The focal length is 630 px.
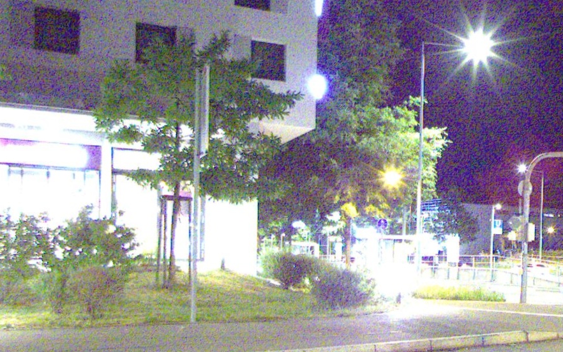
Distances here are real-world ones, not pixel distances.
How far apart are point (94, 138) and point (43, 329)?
12840 mm

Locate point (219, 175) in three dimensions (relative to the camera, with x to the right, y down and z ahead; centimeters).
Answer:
(-134, 1, 1464)

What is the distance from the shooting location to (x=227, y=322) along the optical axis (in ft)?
31.0

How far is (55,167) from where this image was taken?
2086cm

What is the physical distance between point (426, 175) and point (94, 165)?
17.6 metres

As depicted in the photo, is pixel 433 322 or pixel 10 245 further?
pixel 10 245

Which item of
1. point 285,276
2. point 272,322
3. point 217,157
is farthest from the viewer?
point 285,276

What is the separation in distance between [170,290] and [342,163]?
18.6 metres

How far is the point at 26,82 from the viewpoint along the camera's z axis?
2044 cm

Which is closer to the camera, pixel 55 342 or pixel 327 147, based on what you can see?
pixel 55 342

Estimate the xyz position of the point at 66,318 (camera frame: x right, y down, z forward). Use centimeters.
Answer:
(-299, 194, 930)

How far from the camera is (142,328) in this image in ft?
28.7

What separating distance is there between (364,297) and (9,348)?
23.4 feet

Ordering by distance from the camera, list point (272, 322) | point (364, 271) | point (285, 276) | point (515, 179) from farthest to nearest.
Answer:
point (515, 179), point (285, 276), point (364, 271), point (272, 322)

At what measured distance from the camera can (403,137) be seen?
107ft

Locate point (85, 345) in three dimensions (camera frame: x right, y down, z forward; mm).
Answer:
(-2262, 1911, 7647)

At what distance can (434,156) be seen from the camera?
33724mm

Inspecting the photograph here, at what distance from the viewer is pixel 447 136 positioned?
113 feet

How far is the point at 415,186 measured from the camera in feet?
91.8

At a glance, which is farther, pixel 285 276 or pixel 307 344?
pixel 285 276

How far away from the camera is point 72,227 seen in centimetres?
1175

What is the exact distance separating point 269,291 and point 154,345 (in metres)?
6.45

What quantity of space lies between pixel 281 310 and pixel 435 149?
24758 millimetres
